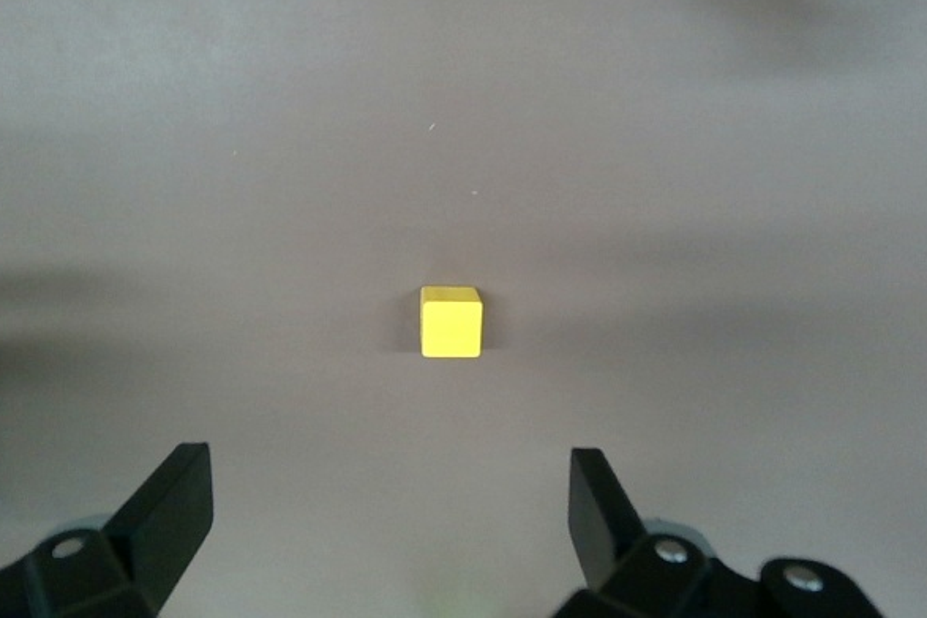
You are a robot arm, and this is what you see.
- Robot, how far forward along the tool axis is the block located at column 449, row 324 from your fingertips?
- I'd say 0.348 m.
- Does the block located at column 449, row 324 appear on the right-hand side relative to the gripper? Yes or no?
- Yes
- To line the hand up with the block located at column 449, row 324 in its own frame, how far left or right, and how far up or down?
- Move 0.025 m to the right and 0.051 m down.
